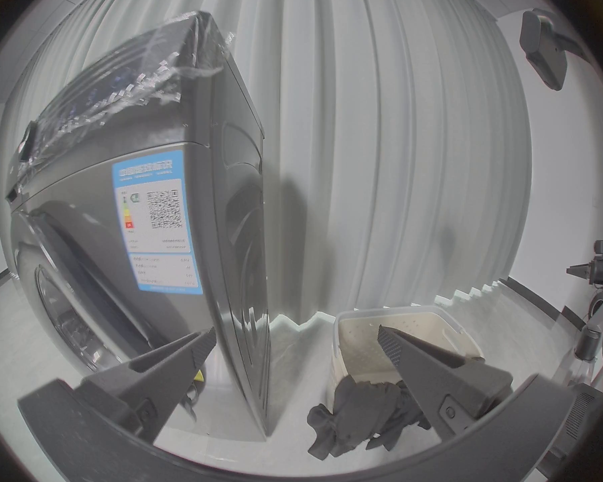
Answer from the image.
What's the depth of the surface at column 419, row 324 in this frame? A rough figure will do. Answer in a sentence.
It's roughly 48 cm from the lens.
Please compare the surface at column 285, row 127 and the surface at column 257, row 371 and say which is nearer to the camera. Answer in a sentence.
The surface at column 257, row 371 is in front.
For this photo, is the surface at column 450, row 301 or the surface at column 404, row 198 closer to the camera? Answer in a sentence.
That would be the surface at column 404, row 198.
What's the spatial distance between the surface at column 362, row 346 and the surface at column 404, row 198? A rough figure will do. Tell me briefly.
60 cm or so.
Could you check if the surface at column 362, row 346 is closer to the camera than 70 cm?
yes
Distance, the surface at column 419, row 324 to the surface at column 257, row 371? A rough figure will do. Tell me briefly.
Roughly 52 cm.
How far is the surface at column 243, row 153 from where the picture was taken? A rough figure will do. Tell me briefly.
Estimated at 22 cm.
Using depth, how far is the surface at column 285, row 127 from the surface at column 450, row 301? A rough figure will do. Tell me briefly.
Estimated: 144 cm.
